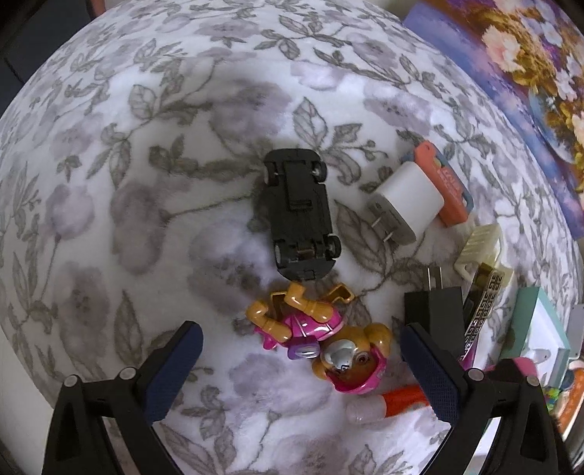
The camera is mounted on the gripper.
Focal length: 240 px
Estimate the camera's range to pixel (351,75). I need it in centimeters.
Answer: 16.6 centimeters.
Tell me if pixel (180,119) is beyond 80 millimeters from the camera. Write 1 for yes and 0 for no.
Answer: 1
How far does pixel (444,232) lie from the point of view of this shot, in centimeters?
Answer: 16.6 centimeters.
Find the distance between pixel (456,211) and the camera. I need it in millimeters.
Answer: 149 millimeters.
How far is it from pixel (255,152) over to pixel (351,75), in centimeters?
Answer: 11.2 centimeters.
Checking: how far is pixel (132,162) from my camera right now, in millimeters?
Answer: 137 millimeters.
